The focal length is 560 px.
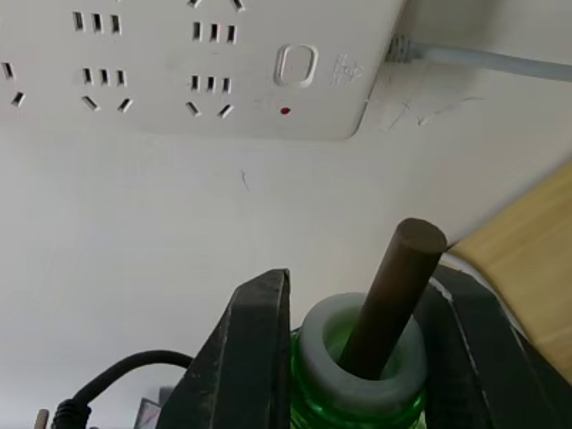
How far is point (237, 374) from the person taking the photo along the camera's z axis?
68mm

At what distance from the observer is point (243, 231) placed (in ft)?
1.37

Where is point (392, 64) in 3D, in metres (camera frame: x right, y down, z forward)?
(0.052, -0.073, 0.272)

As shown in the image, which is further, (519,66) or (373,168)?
(373,168)

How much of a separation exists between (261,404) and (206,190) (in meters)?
0.30

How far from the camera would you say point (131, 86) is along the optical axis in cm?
22.7

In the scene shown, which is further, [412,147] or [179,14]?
[412,147]

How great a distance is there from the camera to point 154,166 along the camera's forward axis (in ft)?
1.08

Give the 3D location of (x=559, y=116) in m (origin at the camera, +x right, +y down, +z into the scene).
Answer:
(0.163, -0.059, 0.328)

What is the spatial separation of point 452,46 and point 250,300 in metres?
0.21

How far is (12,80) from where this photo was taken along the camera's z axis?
220 millimetres

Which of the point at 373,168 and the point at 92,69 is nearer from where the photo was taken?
the point at 92,69

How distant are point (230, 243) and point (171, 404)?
0.36 m

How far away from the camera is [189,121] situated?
0.25 meters

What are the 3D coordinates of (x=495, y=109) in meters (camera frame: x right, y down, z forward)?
(0.119, -0.060, 0.315)

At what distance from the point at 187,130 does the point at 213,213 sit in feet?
0.47

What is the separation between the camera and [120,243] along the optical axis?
417 millimetres

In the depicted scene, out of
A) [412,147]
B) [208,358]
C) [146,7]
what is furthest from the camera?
[412,147]

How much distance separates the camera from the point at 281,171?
35.1cm

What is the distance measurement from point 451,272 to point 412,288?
0.052 feet

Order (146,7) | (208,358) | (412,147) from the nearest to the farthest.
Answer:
(208,358) < (146,7) < (412,147)

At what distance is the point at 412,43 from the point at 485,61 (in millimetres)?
35

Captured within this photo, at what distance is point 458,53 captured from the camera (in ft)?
0.83
